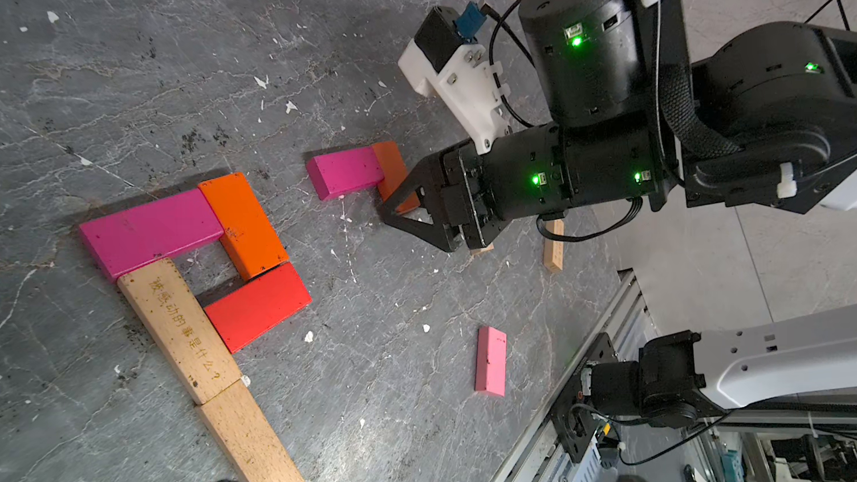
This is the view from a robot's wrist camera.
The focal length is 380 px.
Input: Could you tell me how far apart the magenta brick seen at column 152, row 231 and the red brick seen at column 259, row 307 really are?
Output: 7 centimeters
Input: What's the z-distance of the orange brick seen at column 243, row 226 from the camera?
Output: 24 centimeters
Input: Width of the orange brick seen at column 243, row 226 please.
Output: 3 centimeters
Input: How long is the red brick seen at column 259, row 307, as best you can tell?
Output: 6 centimeters
